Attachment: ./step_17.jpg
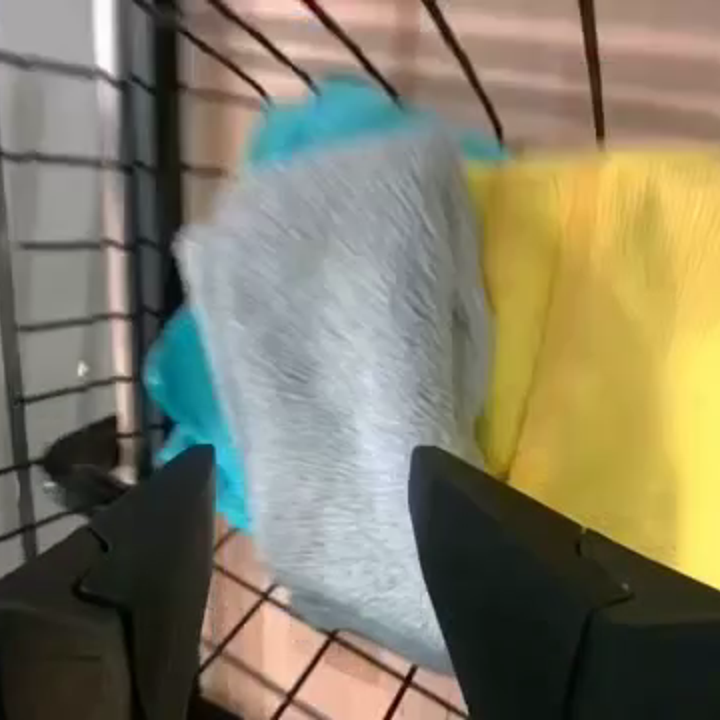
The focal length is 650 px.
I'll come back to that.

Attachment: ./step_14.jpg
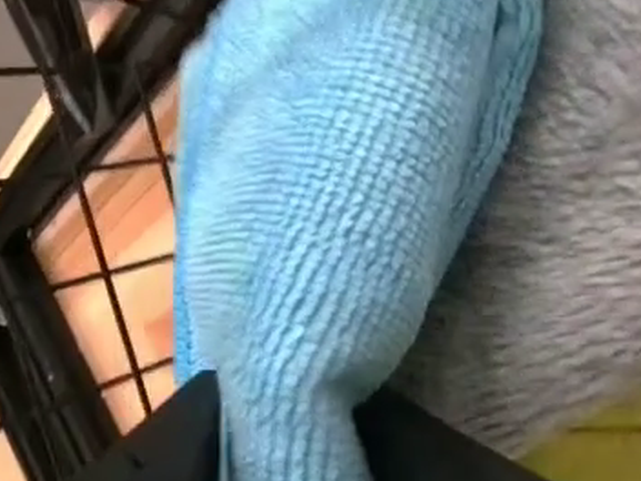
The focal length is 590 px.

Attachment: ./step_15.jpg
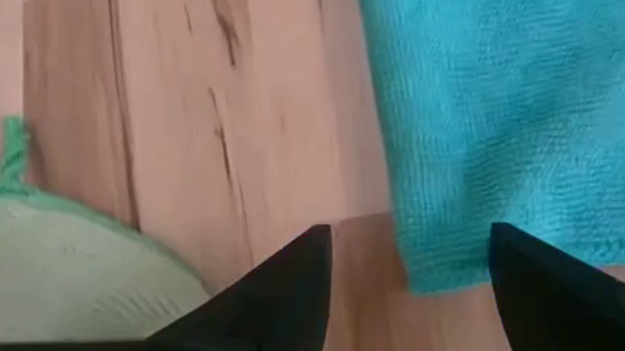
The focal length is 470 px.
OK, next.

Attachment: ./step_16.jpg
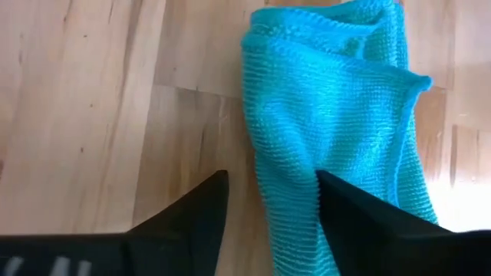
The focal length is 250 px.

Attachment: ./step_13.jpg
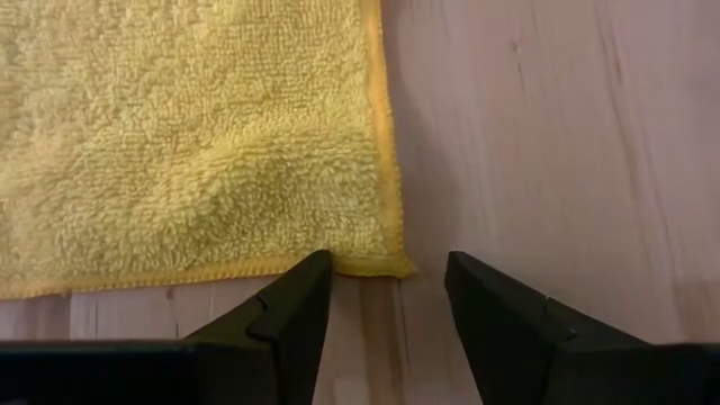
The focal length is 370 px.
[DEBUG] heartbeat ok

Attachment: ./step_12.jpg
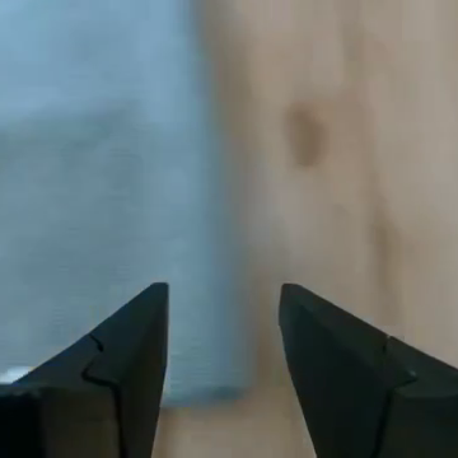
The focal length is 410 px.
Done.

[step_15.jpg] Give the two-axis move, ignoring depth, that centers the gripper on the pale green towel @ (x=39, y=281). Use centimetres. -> left 11.9 / down 3.3
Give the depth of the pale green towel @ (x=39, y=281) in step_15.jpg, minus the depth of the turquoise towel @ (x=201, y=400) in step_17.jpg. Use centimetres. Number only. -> -7.6
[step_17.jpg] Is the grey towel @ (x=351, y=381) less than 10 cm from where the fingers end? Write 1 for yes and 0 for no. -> 1
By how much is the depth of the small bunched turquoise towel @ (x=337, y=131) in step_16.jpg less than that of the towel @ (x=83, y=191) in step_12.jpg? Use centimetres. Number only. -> 10.1
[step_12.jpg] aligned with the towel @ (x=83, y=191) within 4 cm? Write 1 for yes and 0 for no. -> 0
